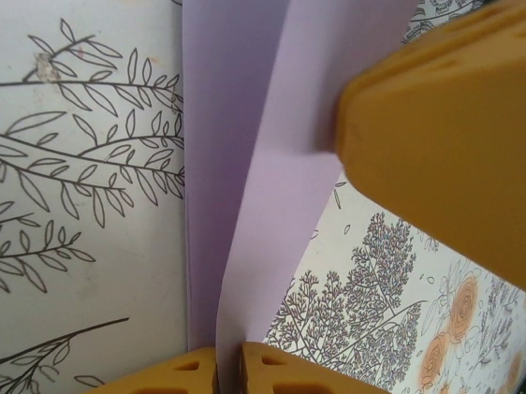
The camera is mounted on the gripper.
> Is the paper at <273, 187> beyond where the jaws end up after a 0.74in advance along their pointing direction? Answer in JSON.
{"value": false}
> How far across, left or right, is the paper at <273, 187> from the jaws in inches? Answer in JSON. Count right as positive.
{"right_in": 0.4}
